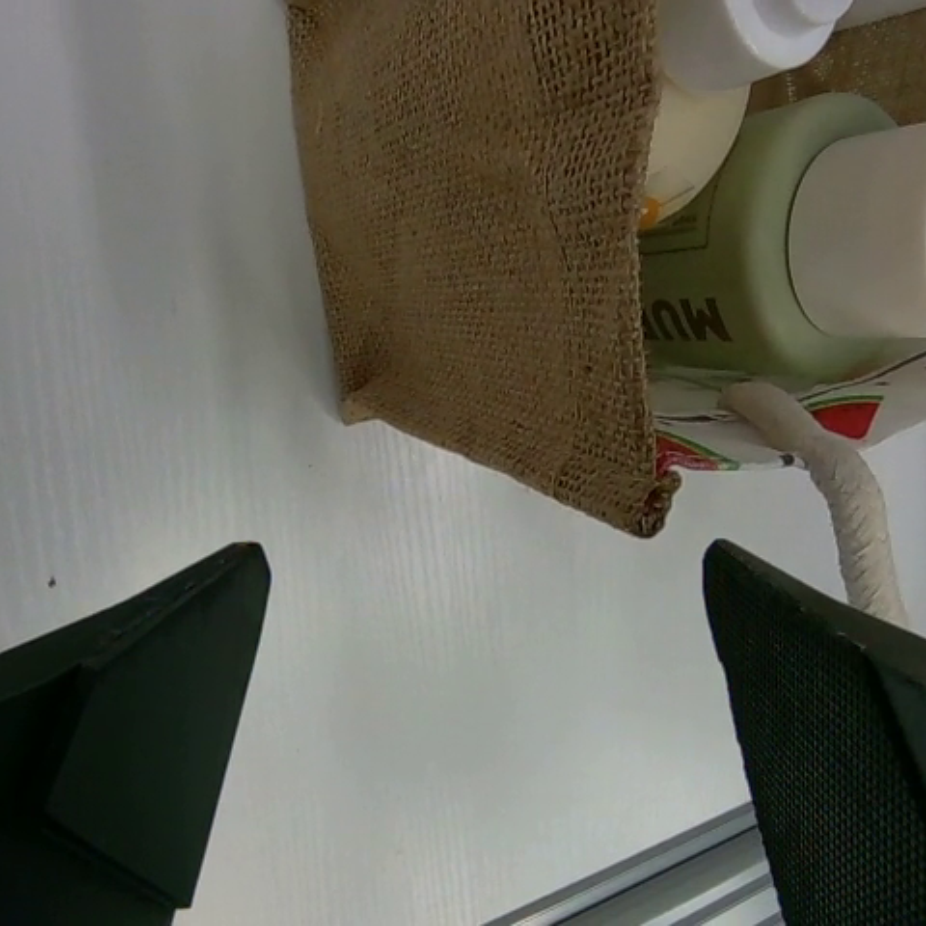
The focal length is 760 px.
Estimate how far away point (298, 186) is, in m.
0.245
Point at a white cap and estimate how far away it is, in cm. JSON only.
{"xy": [915, 222], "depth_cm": 15.0}
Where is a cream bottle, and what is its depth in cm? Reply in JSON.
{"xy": [851, 232], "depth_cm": 16.1}
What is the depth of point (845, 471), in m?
0.143
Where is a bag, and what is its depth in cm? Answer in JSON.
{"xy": [473, 134], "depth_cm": 15.4}
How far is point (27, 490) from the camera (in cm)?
22.4
